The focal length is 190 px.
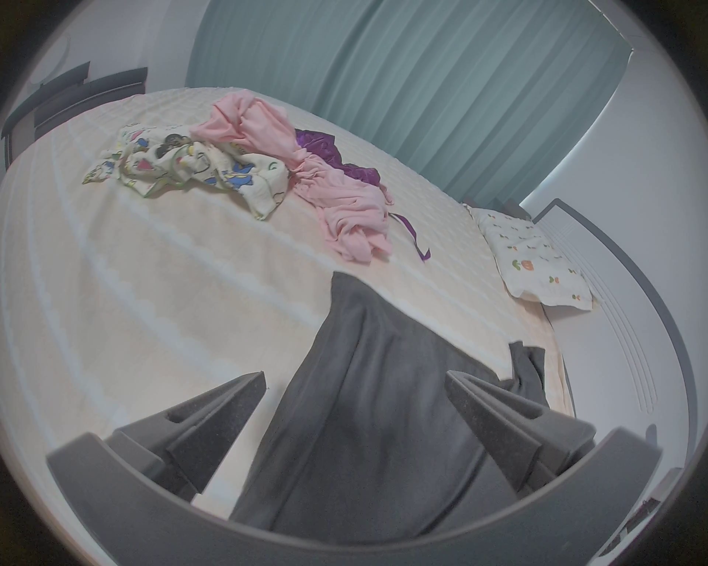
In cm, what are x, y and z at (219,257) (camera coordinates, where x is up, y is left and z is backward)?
(2.6, 13.4, -16.7)

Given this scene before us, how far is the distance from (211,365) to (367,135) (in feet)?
4.942

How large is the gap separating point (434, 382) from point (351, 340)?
0.109 meters

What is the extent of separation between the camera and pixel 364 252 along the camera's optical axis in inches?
9.56

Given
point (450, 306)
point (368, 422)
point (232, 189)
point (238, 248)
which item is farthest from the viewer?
point (450, 306)

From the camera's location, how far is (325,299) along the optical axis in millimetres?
198

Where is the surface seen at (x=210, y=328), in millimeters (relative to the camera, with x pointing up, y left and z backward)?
(-37, 115, -129)

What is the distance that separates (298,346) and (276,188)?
0.690ft

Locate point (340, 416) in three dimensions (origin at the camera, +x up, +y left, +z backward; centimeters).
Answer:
(-10.5, 1.0, -13.1)

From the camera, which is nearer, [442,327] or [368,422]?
[368,422]

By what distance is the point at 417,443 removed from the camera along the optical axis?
0.460ft

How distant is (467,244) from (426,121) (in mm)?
1021

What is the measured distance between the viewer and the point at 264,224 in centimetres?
21.9

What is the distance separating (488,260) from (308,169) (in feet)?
1.985

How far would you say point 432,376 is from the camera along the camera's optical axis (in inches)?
7.45

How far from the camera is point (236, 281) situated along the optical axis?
16.3 cm

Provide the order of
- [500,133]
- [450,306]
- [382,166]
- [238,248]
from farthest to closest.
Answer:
[500,133] → [382,166] → [450,306] → [238,248]

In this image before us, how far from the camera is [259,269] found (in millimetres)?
182

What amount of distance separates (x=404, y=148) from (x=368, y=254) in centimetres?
129.2

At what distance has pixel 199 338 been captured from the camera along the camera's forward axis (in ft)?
0.397

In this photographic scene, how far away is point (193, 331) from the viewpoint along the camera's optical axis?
12.1 centimetres

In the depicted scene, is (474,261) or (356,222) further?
(474,261)

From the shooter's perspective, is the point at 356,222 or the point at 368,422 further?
the point at 356,222
